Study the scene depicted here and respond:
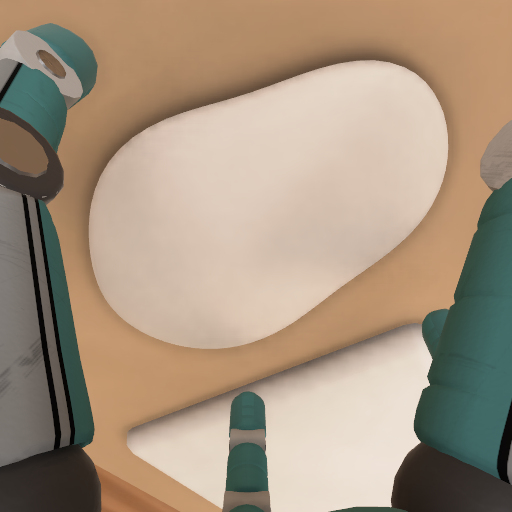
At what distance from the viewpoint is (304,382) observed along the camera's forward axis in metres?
0.239

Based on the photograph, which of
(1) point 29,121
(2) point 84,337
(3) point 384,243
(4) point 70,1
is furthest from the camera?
(2) point 84,337

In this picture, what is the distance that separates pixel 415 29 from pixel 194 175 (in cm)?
10.0

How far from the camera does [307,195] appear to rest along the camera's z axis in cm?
14.8

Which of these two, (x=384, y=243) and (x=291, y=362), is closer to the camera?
(x=384, y=243)

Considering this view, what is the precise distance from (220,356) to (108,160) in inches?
5.57

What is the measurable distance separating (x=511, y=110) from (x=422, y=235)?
6.5 cm

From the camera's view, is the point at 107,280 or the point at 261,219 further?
the point at 107,280

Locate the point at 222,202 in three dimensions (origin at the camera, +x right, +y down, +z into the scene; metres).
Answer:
(-0.014, -0.022, 0.149)

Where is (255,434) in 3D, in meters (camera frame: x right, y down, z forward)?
(0.000, 0.083, 0.169)

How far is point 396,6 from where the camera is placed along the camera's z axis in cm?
13.1

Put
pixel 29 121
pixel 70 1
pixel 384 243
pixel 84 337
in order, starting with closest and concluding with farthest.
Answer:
pixel 29 121
pixel 70 1
pixel 384 243
pixel 84 337

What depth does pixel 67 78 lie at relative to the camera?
0.082 metres

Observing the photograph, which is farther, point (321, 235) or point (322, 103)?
point (321, 235)

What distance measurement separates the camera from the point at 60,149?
0.160m

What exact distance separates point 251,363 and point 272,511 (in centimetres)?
20.4

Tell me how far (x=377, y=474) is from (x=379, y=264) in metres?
0.214

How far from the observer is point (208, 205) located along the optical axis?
0.491ft

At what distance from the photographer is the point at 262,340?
0.232 metres

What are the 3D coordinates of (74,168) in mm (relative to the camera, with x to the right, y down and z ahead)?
(-83, -40, 165)

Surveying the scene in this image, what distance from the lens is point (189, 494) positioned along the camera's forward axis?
14.22 inches

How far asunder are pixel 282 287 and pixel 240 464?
0.258 ft

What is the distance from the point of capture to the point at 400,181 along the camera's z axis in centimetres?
14.8
